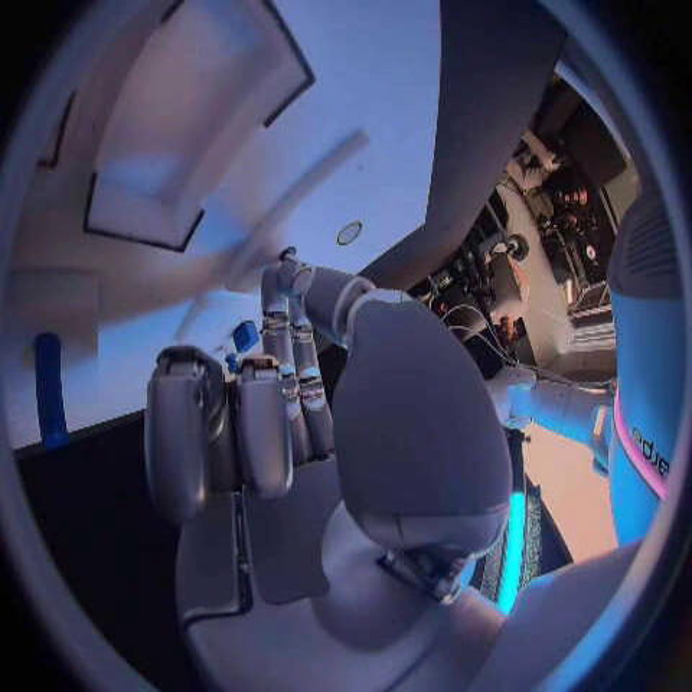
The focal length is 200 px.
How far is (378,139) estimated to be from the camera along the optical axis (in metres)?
0.080

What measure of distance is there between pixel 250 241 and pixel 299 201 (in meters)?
0.033

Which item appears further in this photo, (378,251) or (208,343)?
(378,251)

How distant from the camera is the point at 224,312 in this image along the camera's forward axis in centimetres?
13.7

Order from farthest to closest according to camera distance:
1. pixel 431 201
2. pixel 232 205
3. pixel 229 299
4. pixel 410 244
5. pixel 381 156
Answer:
pixel 410 244, pixel 431 201, pixel 229 299, pixel 381 156, pixel 232 205

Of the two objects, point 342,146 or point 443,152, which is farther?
point 443,152

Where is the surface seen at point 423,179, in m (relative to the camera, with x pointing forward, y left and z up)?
(0.130, -0.068, 0.111)

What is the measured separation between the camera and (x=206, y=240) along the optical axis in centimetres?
7.7

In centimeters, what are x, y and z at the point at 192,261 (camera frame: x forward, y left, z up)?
(8.1, 7.9, 3.6)

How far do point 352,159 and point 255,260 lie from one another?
0.075 metres

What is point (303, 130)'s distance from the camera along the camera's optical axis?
0.060 metres

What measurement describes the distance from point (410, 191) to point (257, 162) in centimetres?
12.7

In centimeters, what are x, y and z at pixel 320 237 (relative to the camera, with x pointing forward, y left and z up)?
(12.9, 1.5, 6.2)

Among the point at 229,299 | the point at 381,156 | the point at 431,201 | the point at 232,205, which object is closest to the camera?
the point at 232,205

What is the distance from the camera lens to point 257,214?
3.32 inches

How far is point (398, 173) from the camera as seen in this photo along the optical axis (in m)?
0.112

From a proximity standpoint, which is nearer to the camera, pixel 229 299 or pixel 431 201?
pixel 229 299

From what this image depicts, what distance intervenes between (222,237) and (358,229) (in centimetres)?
10.3

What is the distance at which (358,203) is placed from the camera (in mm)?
121

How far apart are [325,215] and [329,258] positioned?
0.164 feet

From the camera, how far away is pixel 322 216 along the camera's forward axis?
112 millimetres

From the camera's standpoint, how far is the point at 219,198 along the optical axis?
64mm

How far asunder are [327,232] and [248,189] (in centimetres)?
6.8
